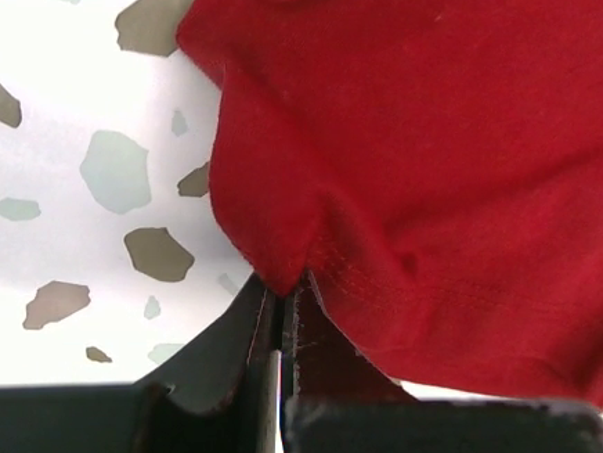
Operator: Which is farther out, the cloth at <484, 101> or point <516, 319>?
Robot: Point <516, 319>
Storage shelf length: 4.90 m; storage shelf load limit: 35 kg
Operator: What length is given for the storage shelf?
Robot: 4.90 m
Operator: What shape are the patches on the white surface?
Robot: They are irregular, angular blobs, like chips of stone.
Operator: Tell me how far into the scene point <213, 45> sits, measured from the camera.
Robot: Roughly 12.8 centimeters
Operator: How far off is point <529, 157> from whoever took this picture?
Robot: Roughly 15.6 centimeters
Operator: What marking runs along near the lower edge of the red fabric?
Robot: A line of stitching.
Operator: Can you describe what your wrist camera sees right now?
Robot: A piece of red fabric with stitching near its edge lies over a white surface scattered with grey, brown and pale green patches. The dark fingers of my gripper come in from the bottom of the view, with their tips at the edge of the fabric.
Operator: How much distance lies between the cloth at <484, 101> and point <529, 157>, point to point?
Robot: Roughly 2.4 centimeters
